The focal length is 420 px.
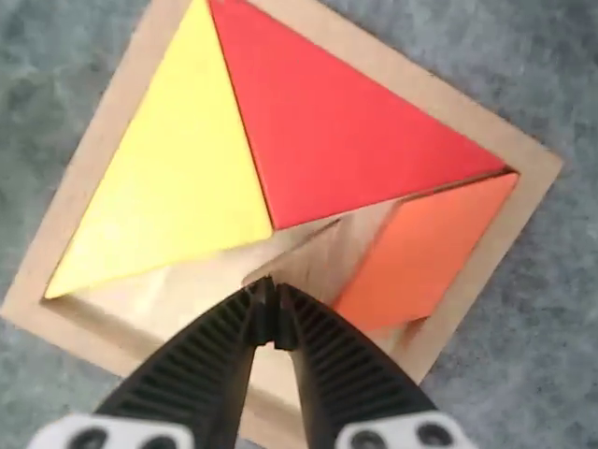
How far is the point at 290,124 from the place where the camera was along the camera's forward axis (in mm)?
121

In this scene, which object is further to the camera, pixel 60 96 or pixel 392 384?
pixel 60 96

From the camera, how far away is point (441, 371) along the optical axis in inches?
5.51

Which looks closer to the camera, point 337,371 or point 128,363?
point 337,371

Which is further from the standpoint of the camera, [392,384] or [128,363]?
[128,363]

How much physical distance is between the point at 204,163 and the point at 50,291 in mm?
60

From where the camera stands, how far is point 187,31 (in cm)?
11.6

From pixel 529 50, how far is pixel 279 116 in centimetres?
7.5

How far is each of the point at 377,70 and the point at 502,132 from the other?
1.56 inches

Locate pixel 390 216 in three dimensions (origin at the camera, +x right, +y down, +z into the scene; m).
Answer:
(0.029, -0.001, 0.127)

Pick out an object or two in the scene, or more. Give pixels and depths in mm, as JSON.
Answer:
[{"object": "square wooden tray", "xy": [537, 167], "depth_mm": 123}]

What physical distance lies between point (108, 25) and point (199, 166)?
0.156 ft

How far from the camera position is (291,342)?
4.22 inches

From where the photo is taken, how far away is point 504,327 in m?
0.138

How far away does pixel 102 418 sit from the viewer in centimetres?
7.4

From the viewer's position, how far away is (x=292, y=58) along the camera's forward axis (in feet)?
0.388

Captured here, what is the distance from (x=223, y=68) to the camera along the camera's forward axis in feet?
0.386

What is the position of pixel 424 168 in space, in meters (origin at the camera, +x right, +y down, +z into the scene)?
(0.038, -0.015, 0.124)
